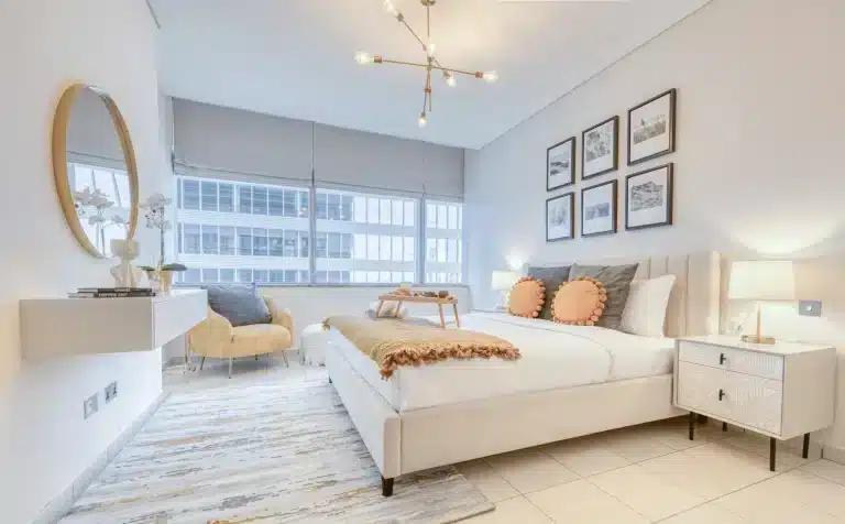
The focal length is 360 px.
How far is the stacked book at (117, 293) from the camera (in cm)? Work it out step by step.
Endpoints: (69, 293), (155, 291)
Actual span: about 37.0 cm
Span in pixels = sqrt((155 - 69)^2 + (293 - 291)^2) = 86 px
Distance = focal length * actual span / span in pixels = 360 * 37.0 / 86 = 154.9 cm
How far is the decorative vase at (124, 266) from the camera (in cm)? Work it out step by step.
Endpoints: (124, 239), (124, 287)
Actual span: about 23.9 cm
Span in pixels = 287 - 239 = 48 px
Distance = focal length * actual span / span in pixels = 360 * 23.9 / 48 = 179.2 cm
